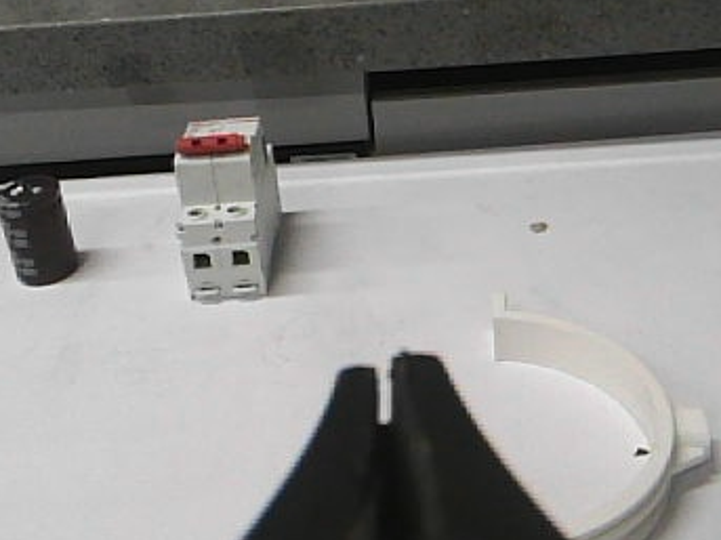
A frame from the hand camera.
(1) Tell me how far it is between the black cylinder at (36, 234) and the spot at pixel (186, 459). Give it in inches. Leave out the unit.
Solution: 6.2
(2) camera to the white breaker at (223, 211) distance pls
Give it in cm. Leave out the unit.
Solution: 46.5
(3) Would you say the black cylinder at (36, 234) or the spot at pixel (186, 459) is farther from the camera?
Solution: black cylinder at (36, 234)
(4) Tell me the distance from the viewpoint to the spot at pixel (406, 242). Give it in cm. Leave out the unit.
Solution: 51.0
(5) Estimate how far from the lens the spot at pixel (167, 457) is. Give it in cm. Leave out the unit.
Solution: 39.9
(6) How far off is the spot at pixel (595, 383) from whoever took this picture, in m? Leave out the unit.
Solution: 0.406
